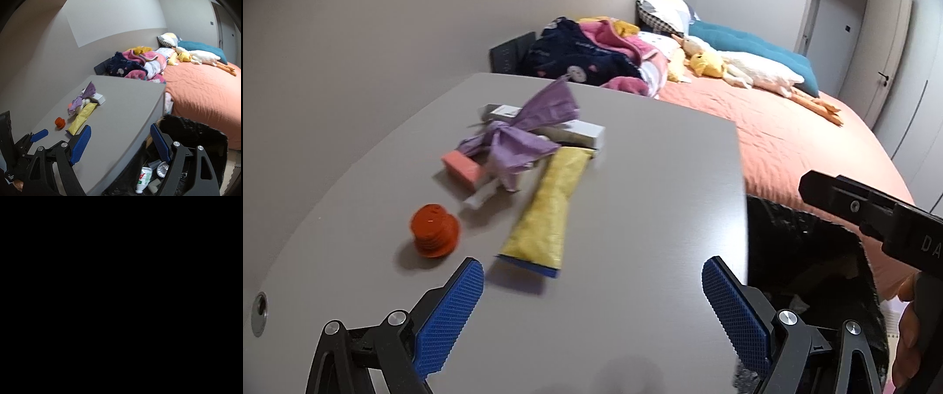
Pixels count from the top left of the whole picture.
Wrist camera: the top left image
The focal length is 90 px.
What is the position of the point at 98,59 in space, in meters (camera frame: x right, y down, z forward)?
(-0.161, -0.303, 0.611)

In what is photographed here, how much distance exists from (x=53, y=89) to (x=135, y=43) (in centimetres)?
91.7

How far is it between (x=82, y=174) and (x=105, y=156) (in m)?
0.077

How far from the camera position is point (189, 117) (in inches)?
22.79

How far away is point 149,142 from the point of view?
307 millimetres

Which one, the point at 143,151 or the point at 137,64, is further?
the point at 137,64

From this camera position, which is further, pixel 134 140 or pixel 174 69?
pixel 174 69

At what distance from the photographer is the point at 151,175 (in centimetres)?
30.2

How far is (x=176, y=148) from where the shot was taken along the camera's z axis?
0.065 meters

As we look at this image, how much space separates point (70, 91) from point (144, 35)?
1.100 m

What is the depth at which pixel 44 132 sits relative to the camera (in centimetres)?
16.9

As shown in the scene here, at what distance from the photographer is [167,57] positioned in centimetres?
99.1

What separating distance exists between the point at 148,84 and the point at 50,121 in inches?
18.66

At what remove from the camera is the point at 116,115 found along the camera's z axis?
0.882 feet

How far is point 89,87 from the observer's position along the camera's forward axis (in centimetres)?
33.9

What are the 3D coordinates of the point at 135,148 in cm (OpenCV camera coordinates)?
(4.0, 12.8, 23.1)

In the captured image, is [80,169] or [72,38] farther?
[72,38]
